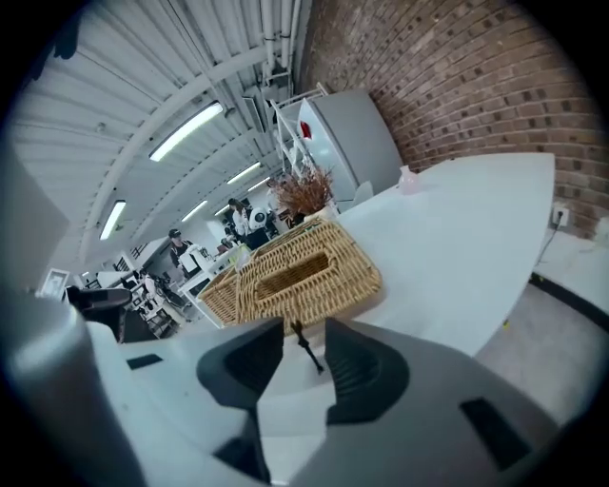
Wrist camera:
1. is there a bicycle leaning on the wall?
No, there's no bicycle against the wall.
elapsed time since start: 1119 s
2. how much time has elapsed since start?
1119 s
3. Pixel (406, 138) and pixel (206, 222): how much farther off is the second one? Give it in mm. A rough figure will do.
3224
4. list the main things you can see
wicker basket, white table, dried plant, wall, ceiling lights, people, gripper
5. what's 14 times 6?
14 times 6 is 84.
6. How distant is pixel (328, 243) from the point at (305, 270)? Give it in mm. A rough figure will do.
50
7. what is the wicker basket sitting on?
The wicker basket is on the white table.
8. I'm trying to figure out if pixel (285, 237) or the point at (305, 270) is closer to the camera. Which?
point at (305, 270)
